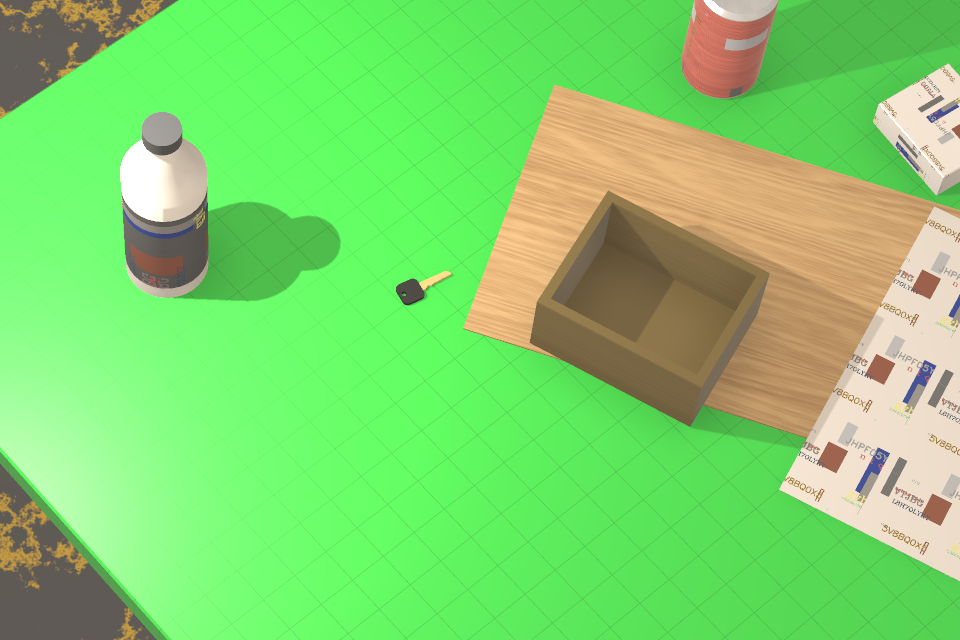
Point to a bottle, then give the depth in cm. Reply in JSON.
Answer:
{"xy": [165, 209], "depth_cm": 231.2}

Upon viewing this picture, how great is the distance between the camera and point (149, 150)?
2277mm

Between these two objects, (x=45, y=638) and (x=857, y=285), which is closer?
(x=857, y=285)

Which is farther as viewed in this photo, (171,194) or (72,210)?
(72,210)

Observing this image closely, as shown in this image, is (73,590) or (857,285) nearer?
(857,285)

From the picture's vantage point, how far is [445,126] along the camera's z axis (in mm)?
2526

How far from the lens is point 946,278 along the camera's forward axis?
8.163 feet

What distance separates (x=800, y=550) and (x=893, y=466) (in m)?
0.11

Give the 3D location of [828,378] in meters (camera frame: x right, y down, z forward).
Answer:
(0.276, 0.046, 2.436)

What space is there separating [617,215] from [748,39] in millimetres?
185

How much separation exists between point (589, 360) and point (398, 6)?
0.38 metres

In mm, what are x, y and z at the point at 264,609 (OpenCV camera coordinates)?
(-162, 217, 2309)

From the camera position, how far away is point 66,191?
8.109 ft

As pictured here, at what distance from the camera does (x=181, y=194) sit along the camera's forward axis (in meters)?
2.31

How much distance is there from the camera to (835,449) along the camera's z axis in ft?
7.89

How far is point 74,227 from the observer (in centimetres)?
245.6

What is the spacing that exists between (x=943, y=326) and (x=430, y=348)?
413 millimetres

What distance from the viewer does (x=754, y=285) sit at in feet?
7.86

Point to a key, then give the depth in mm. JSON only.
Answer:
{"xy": [417, 288], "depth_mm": 2448}
